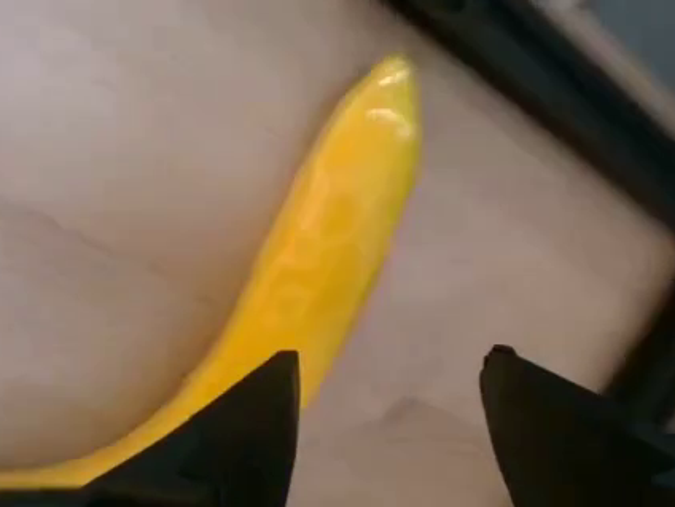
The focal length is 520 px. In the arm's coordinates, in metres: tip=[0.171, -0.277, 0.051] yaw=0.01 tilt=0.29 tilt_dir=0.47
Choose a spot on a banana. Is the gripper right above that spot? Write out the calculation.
Banana: at (298, 287)
Going straight down, the gripper lands at: (331, 306)
Gap right in the image ≈ -0.010 m
Gap up in the image ≈ 0.007 m
Image right, in the arm's axes = (cos(yaw), sin(yaw)) = (cos(0.01), sin(0.01)) = (1.000, 0.010)
Image up, in the arm's axes = (-sin(yaw), cos(yaw)) = (-0.010, 1.000)
Move = gap right × image right + gap up × image up = -0.010 × (1.000, 0.010) + 0.007 × (-0.010, 1.000) = (-0.010, 0.007) m
New position = tip + move = (0.171, -0.277) + (-0.010, 0.007) = (0.161, -0.270) m
Length of the move = √((-0.010)² + 0.007²) = 0.012 m
Lined up (within 0.02 m)? 0.012 < 0.02, so yes
